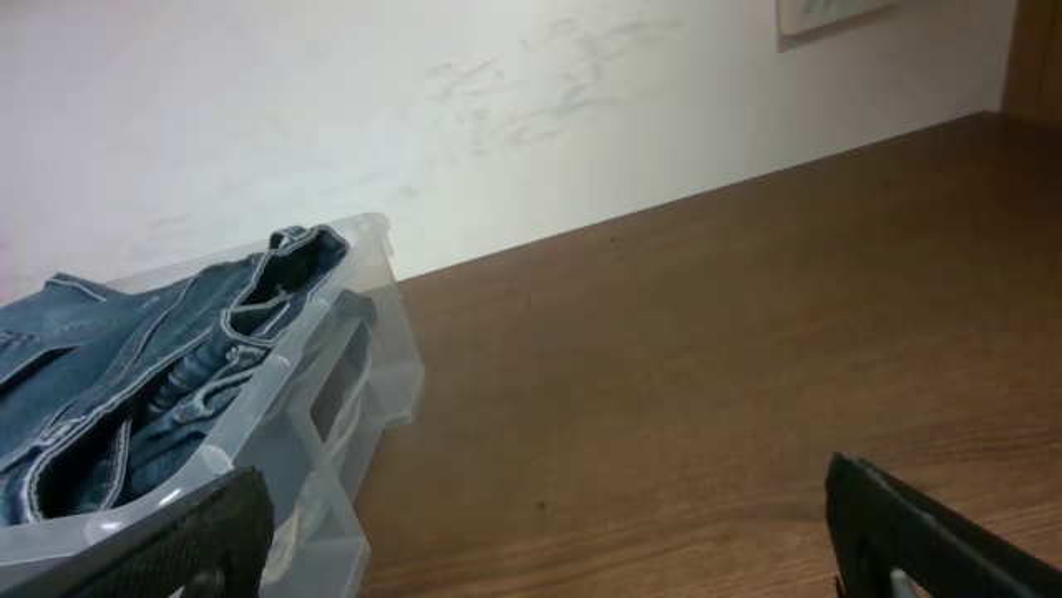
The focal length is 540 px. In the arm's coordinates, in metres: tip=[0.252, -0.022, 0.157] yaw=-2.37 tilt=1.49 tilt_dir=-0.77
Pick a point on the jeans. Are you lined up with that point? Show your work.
Jeans: at (126, 366)
Going straight down, the gripper lands: below the image
Error right in the image ~ -0.259 m
Error up in the image ~ 0.187 m
Image right, in the arm's axes = (cos(yaw), sin(yaw)) = (cos(-2.37), sin(-2.37)) = (-0.717, -0.697)
Image up, in the arm's axes = (-sin(yaw), cos(yaw)) = (0.697, -0.717)
Move = error right * image right + error up * image up = -0.259 * (-0.717, -0.697) + 0.187 * (0.697, -0.717) = (0.316, 0.046) m
Target = tip + move = (0.252, -0.022) + (0.316, 0.046) = (0.568, 0.024) m
Length of the move = sqrt(0.316**2 + 0.046**2) = 0.319 m
Lined up (within 0.02 m)? 0.319 >= 0.02, so no
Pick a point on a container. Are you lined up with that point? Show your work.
Container: at (334, 389)
Going straight down, the gripper lands: below the image
Error right in the image ~ -0.148 m
Error up in the image ~ 0.189 m
Image right, in the arm's axes = (cos(yaw), sin(yaw)) = (cos(-2.37), sin(-2.37)) = (-0.717, -0.697)
Image up, in the arm's axes = (-sin(yaw), cos(yaw)) = (0.697, -0.717)
Move = error right * image right + error up * image up = -0.148 * (-0.717, -0.697) + 0.189 * (0.697, -0.717) = (0.238, -0.032) m
Target = tip + move = (0.252, -0.022) + (0.238, -0.032) = (0.490, -0.054) m
Length of the move = sqrt(0.238**2 + (-0.032)**2) = 0.240 m
Lined up (within 0.02 m)? 0.240 >= 0.02, so no
